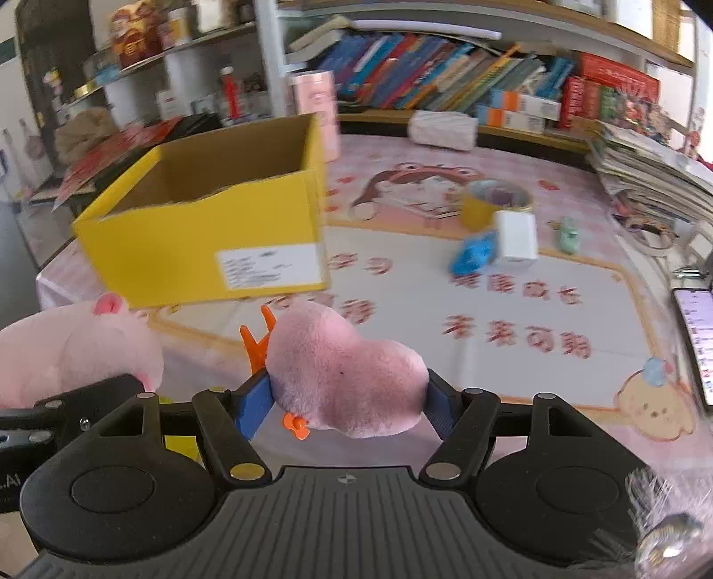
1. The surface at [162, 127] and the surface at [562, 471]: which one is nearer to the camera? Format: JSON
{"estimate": "surface at [562, 471]"}
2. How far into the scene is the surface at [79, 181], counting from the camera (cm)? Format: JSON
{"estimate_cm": 70.1}
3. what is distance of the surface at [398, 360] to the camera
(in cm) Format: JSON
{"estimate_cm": 11.9}
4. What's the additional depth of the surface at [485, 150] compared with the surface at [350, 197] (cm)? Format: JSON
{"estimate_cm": 12.5}
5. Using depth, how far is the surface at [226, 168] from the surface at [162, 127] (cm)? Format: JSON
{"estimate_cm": 58.4}
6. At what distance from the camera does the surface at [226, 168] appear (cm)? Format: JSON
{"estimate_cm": 41.8}
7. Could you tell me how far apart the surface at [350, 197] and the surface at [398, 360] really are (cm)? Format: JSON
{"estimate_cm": 35.3}
